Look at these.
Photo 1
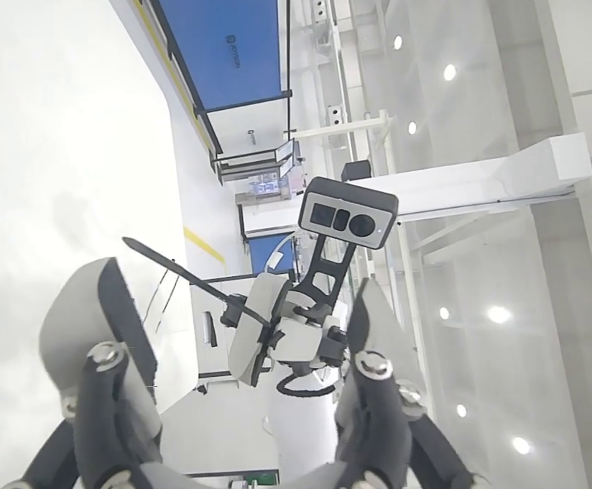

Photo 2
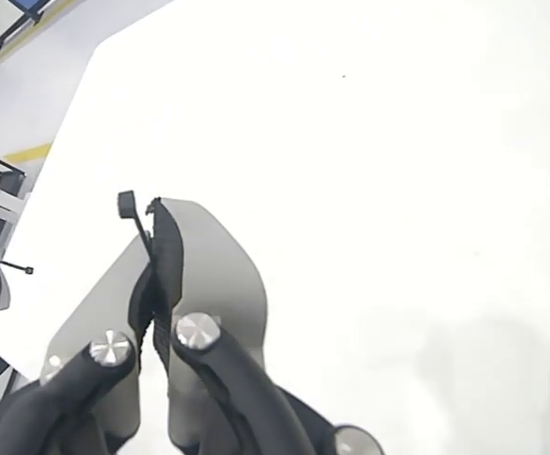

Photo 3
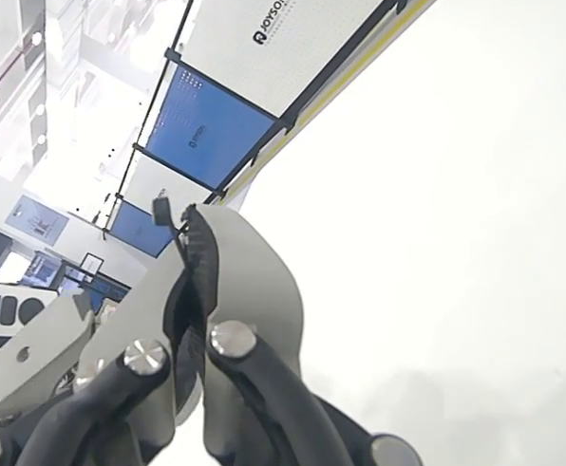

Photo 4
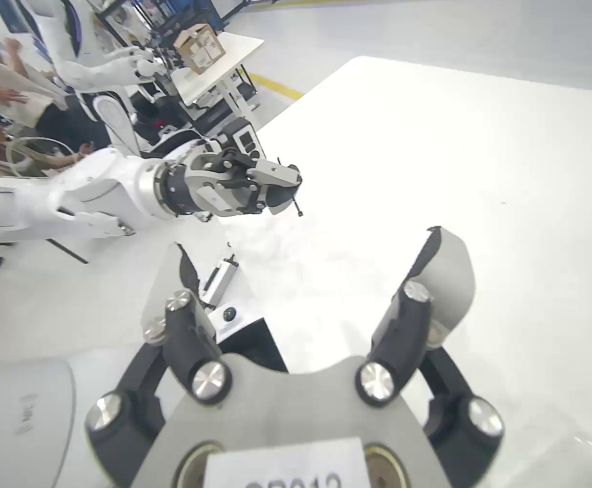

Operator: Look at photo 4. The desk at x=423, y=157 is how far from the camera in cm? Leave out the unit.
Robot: 34
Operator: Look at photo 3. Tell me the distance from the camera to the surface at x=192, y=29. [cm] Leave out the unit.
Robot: 250
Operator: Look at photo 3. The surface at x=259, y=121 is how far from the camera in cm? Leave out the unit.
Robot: 307
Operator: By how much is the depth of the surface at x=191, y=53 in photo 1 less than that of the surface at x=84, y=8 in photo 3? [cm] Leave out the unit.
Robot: 271
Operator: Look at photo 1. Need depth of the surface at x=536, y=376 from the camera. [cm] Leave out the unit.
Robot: 318
